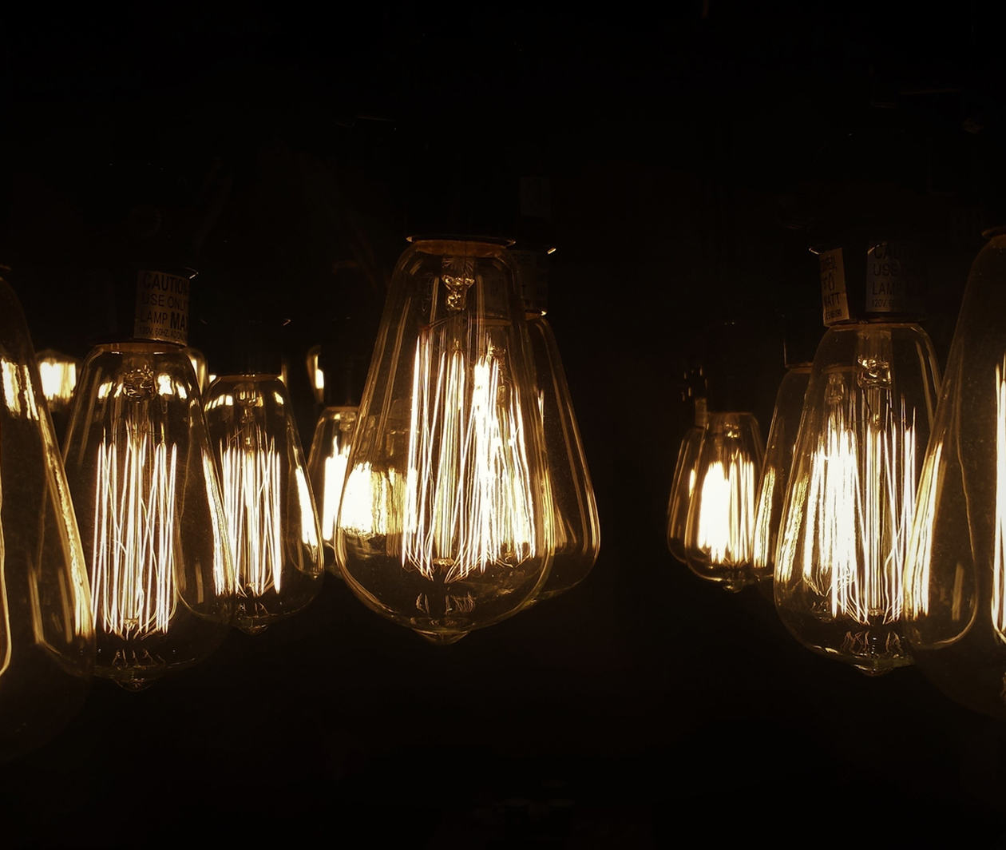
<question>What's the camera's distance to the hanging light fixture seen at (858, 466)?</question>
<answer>about 17.6 inches</answer>
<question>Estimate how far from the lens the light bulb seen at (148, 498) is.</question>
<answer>about 17.4 inches</answer>
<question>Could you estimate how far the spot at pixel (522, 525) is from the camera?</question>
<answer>about 15.9 inches</answer>
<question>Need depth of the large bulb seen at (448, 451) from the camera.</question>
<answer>about 15.8 inches</answer>
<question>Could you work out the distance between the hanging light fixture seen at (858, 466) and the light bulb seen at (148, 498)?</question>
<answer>about 9.1 inches</answer>
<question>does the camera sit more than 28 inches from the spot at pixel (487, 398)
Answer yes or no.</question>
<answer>no</answer>
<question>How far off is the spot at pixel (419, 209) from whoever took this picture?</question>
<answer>about 16.3 inches</answer>
